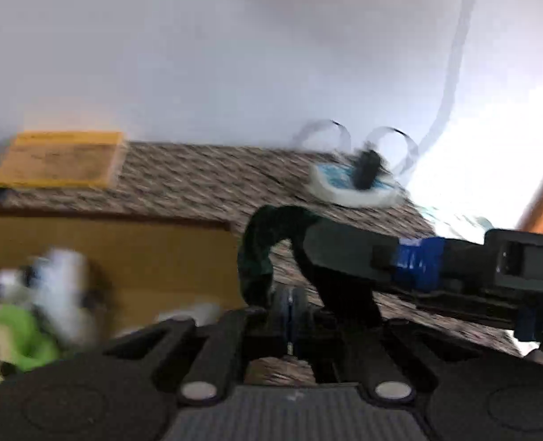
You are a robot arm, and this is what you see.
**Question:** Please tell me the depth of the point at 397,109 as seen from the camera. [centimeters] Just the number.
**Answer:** 70.8

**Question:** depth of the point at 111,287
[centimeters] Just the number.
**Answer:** 33.2

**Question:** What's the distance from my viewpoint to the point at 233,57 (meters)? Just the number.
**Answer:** 0.564

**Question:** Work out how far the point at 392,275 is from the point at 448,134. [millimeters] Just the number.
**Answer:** 846

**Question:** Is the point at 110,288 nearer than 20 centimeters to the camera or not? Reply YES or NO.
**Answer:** NO

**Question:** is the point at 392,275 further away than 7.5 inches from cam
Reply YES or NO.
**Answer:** NO

